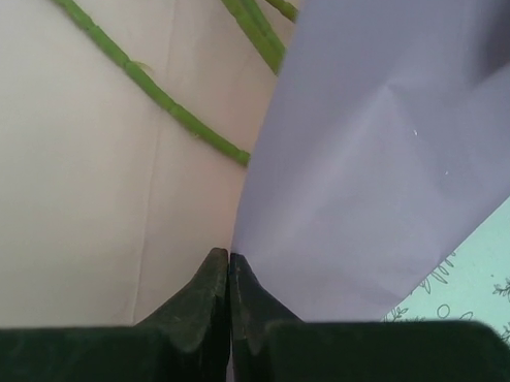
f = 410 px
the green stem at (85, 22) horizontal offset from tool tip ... left by 2.1 inches
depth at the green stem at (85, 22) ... 5.8 inches
